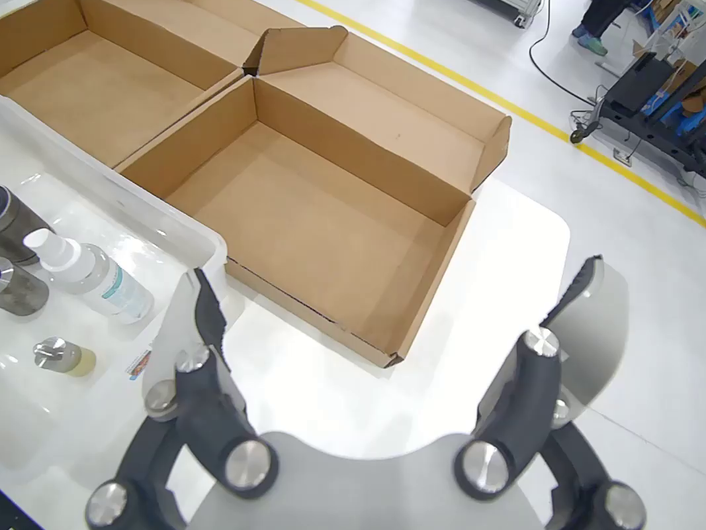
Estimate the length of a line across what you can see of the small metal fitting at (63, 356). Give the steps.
Physical size ≈ 2.6 cm
Opposite edges: (59, 373), (68, 341)
Size in pixels = √((68 − 59)² + (373 − 341)²) = 33 px
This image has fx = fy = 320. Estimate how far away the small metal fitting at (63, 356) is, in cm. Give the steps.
Distance = focal length × physical size ÷ size in pixels = 320 × 2.6 ÷ 33 = 25.2 cm
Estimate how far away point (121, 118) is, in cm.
39.7
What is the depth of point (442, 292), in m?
0.381
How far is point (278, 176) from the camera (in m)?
0.407
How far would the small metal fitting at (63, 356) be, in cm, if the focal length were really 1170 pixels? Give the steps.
Distance = focal length × physical size ÷ size in pixels = 1170 × 2.6 ÷ 33 = 92.2 cm
